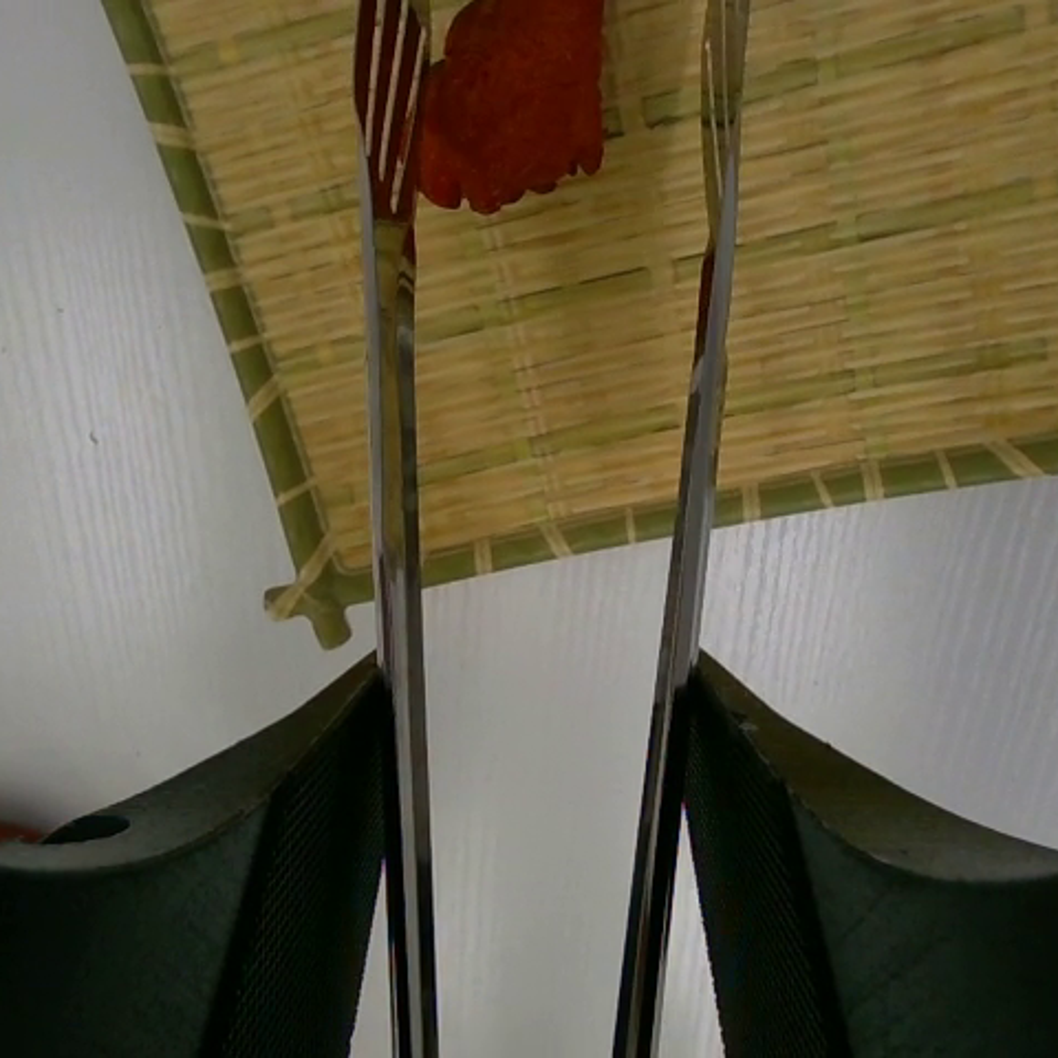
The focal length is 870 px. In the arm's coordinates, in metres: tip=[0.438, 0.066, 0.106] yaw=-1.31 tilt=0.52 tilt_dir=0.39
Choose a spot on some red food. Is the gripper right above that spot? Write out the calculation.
Red food: at (510, 120)
Where the gripper would land: (561, 510)
Offset right in the picture ≈ -0.010 m
Offset up in the picture ≈ 0.089 m
Picture right, in the arm's axes = (cos(yaw), sin(yaw)) = (cos(-1.31), sin(-1.31)) = (0.258, -0.966)
Picture up, in the arm's axes = (-sin(yaw), cos(yaw)) = (0.966, 0.258)
Move = offset right · picture right + offset up · picture up = -0.010 · (0.258, -0.966) + 0.089 · (0.966, 0.258) = (0.083, 0.033) m
Target = tip + move = (0.438, 0.066) + (0.083, 0.033) = (0.521, 0.099) m
Length of the move = √(0.083² + 0.033²) = 0.089 m
Lined up (within 0.02 m)? 0.089 ≥ 0.02, so no
